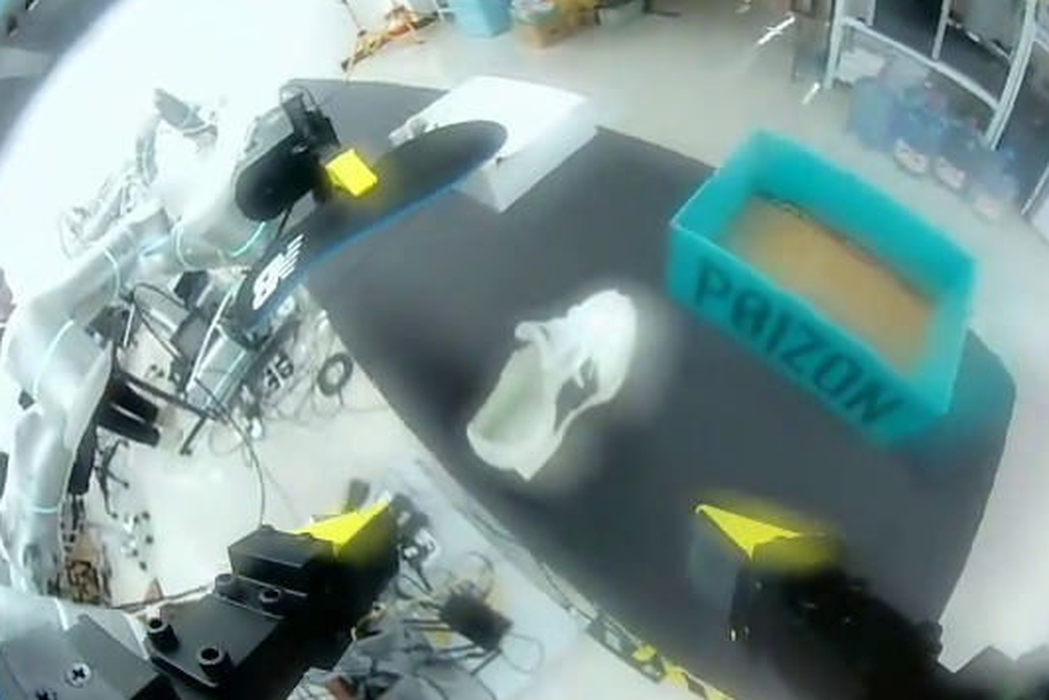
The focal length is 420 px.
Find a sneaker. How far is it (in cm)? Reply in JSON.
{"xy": [551, 381], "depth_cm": 47.7}
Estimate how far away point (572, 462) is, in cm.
53.6
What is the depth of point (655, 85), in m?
2.061
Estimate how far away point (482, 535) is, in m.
1.153
